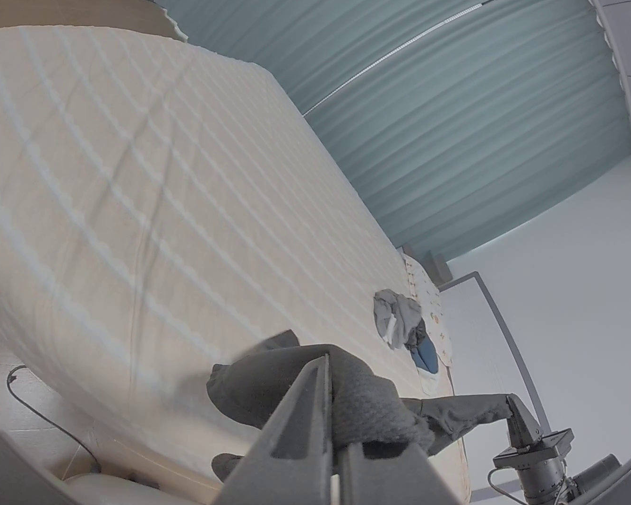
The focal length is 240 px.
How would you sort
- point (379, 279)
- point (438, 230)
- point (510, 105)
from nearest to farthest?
point (379, 279), point (510, 105), point (438, 230)

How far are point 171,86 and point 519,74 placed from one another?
2018 millimetres

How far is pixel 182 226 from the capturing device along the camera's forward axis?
363mm

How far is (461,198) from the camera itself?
1686 mm

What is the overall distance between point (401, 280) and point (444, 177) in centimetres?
88.6

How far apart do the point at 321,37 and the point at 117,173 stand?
5.362 ft

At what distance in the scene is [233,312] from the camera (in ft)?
1.238

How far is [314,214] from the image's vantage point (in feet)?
2.596

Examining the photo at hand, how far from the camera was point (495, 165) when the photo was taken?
4.866ft

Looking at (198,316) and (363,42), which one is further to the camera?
(363,42)

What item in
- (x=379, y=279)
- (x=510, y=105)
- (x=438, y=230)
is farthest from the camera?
(x=438, y=230)

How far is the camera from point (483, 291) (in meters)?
1.496

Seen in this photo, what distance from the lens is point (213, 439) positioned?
0.850 ft

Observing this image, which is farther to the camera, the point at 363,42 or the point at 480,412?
the point at 363,42

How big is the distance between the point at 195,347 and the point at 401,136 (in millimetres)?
1714

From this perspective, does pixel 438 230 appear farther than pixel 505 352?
Yes

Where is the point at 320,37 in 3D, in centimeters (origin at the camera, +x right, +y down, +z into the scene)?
(1.3, -139.6, 125.2)

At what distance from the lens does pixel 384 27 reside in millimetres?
1145

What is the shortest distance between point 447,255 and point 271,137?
183.7 centimetres

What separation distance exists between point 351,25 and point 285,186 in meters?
1.370

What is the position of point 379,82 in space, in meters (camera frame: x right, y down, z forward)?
(0.412, -1.115, 1.356)

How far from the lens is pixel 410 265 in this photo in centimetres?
160.6

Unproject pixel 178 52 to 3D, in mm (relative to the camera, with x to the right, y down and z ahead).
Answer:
(-409, -568, 524)
